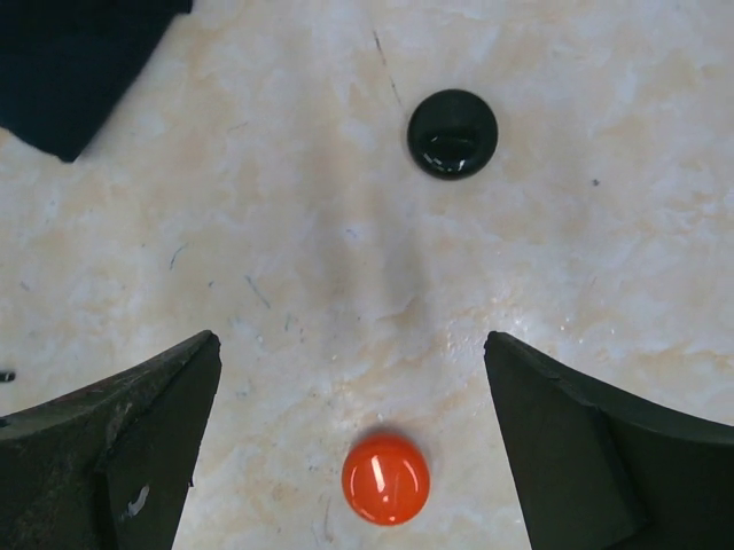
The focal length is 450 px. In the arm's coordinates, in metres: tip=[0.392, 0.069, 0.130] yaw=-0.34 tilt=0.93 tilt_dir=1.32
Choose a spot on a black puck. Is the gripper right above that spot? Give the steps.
Black puck: pixel (453, 134)
Spot straight below the gripper: (379, 323)
Gap right in the image ≈ 0.040 m
Gap up in the image ≈ 0.102 m
Image right, in the arm's axes = (cos(yaw), sin(yaw)) = (cos(-0.34), sin(-0.34)) = (0.943, -0.333)
Image up, in the arm's axes = (-sin(yaw), cos(yaw)) = (0.333, 0.943)
Move = gap right · image right + gap up · image up = 0.040 · (0.943, -0.333) + 0.102 · (0.333, 0.943) = (0.072, 0.083) m
Target = tip + move = (0.392, 0.069) + (0.072, 0.083) = (0.464, 0.152) m
Length of the move = √(0.072² + 0.083²) = 0.110 m
Lined up (within 0.02 m)? 0.110 ≥ 0.02, so no
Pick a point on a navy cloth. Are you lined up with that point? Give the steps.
Navy cloth: pixel (70, 57)
Spot straight below the gripper: (379, 323)
Gap right in the image ≈ -0.171 m
Gap up in the image ≈ 0.147 m
Image right, in the arm's axes = (cos(yaw), sin(yaw)) = (cos(-0.34), sin(-0.34)) = (0.943, -0.333)
Image up, in the arm's axes = (-sin(yaw), cos(yaw)) = (0.333, 0.943)
Move = gap right · image right + gap up · image up = -0.171 · (0.943, -0.333) + 0.147 · (0.333, 0.943) = (-0.112, 0.196) m
Target = tip + move = (0.392, 0.069) + (-0.112, 0.196) = (0.280, 0.265) m
Length of the move = √((-0.112)² + 0.196²) = 0.226 m
Lined up (within 0.02 m)? 0.226 ≥ 0.02, so no
